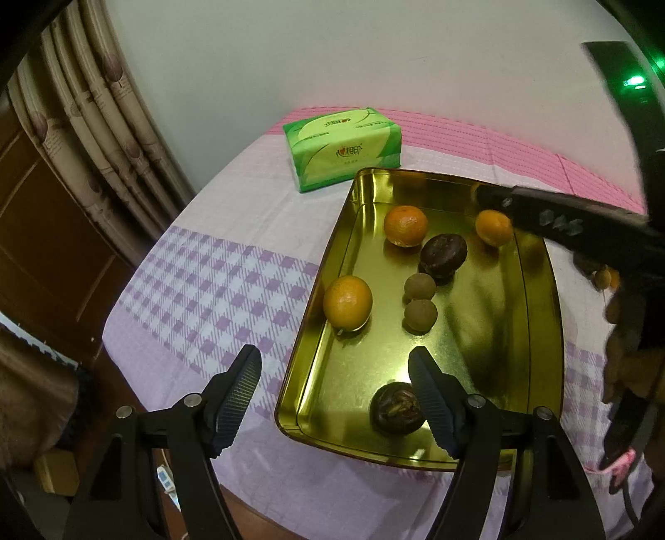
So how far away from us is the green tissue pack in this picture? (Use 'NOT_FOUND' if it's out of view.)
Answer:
259 mm
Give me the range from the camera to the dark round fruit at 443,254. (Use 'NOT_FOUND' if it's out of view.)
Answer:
189 mm
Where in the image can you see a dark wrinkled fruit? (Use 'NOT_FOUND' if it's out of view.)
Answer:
395,409
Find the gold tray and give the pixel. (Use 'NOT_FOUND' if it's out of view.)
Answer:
320,332
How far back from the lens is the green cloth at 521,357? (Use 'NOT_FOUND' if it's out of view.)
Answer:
NOT_FOUND
